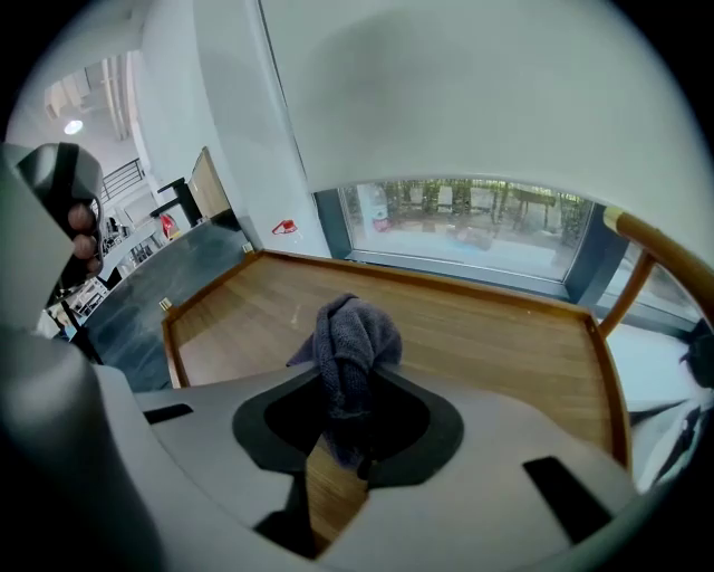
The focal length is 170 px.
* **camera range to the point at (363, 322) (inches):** 4.2
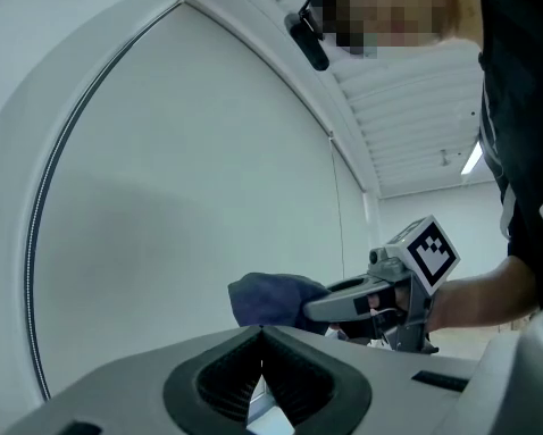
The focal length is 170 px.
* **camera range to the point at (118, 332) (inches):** 9.4
